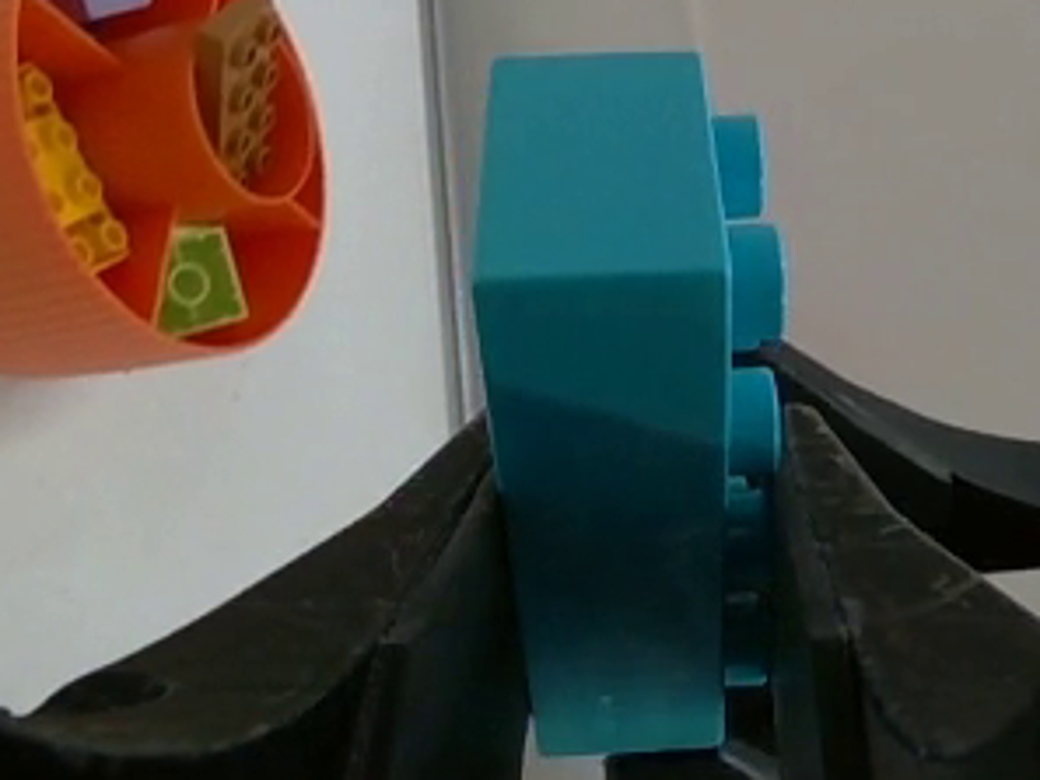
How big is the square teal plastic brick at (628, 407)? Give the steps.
True size ≈ 6.7 cm
Opposite edges: (628, 57), (628, 750)
Apparent size = 750 - 57 = 693 px
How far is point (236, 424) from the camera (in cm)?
58.3
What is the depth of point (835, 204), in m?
0.802
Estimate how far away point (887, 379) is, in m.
0.775
